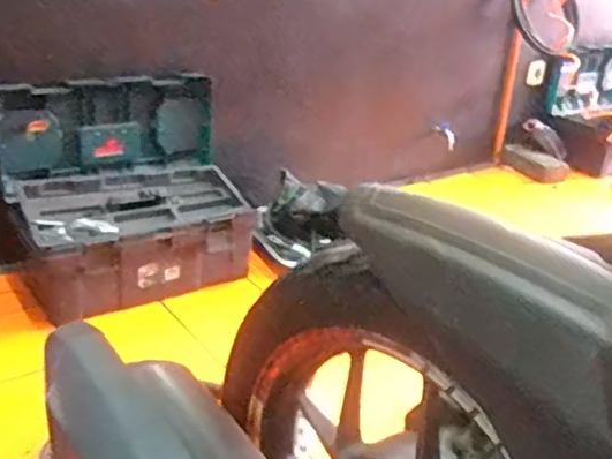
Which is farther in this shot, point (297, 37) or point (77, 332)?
point (297, 37)

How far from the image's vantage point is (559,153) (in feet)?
7.71

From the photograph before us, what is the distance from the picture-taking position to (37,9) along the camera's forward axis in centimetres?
129.8

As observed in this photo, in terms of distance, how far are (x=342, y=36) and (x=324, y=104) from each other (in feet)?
0.71

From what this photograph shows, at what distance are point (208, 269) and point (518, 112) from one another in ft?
4.82

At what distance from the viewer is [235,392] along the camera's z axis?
2.264 feet

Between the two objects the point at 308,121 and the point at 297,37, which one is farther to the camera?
the point at 308,121

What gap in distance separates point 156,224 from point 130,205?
0.07 m

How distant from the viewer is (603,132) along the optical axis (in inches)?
91.51

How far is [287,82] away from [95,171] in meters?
0.66

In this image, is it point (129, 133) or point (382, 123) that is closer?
point (129, 133)

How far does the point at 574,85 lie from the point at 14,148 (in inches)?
77.50

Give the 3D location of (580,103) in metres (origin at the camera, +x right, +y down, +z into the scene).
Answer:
(0.997, -0.459, 2.462)

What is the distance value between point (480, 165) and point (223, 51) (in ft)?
3.39

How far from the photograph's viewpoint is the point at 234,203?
1.50 metres

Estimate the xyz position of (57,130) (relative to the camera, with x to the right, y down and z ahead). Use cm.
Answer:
(-49.8, -19.7, 137.9)

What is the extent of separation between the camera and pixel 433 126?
88.33 inches

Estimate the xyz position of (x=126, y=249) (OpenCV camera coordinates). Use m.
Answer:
(-0.333, 0.037, 1.274)

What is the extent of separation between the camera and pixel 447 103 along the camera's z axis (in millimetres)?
2225

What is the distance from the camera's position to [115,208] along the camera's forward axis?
4.443 ft

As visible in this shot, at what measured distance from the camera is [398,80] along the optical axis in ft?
6.81

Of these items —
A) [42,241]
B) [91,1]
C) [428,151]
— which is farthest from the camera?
[428,151]

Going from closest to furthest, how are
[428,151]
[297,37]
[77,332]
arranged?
[77,332], [297,37], [428,151]
